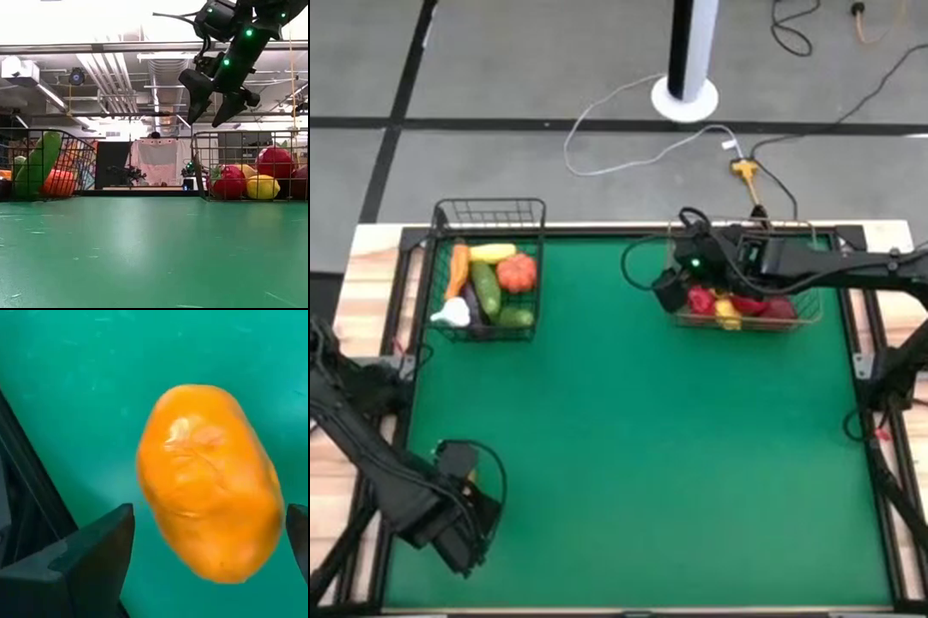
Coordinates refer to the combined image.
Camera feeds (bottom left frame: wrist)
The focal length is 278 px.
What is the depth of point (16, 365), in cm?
18.2
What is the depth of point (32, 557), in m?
0.064
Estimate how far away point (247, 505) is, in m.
0.111
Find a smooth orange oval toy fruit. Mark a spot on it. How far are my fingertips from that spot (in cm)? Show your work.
Where the fingertips would meet: pixel (212, 515), depth ≈ 11.0 cm
Smooth orange oval toy fruit: pixel (208, 481), depth ≈ 11.0 cm
Ahead = object depth − fingertip depth = 11.0 − 11.0 = 0.0 cm
Right of the fingertips ≈ -0.1 cm
Down from the fingertips ≈ -1.3 cm
Distance = √(ahead² + right² + down²) = √(0.0² + (-0.1)² + (-1.3)²) = 1.3 cm
